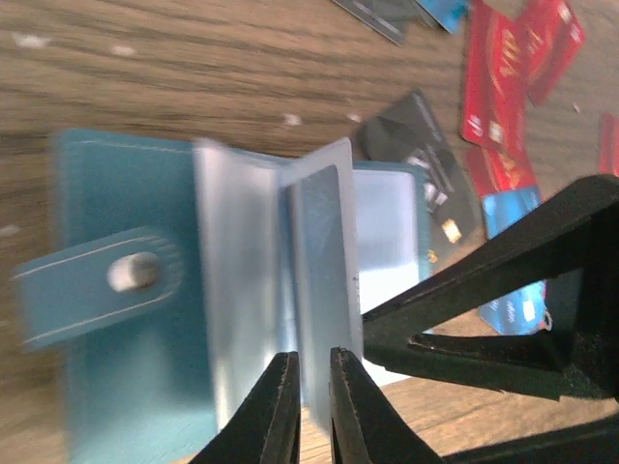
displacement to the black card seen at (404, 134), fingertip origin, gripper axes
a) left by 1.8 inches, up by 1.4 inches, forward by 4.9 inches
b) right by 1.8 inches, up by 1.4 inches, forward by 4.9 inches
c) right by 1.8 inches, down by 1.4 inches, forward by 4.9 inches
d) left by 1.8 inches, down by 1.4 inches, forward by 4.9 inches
b
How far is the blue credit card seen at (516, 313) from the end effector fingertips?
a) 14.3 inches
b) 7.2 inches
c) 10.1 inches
b
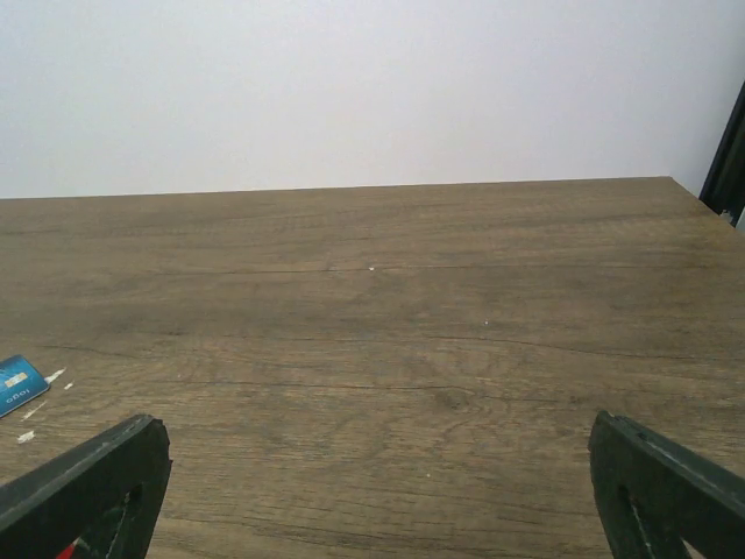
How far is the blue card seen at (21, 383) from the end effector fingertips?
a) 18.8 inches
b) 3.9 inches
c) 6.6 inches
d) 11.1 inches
d
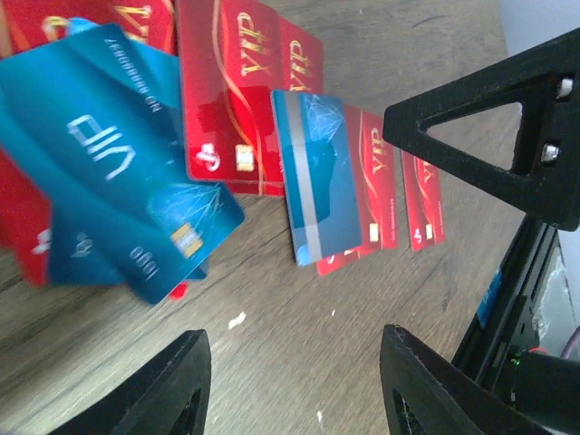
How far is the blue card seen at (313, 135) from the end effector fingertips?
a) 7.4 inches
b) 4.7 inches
b
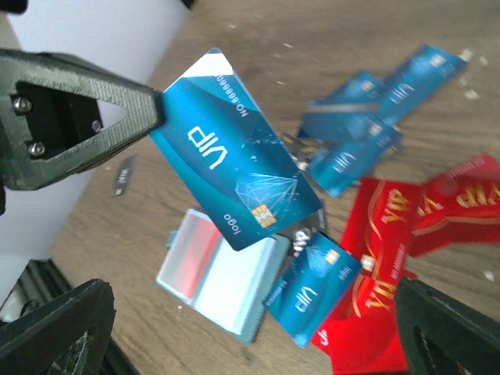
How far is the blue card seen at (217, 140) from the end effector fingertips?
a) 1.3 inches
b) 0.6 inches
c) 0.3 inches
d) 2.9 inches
d
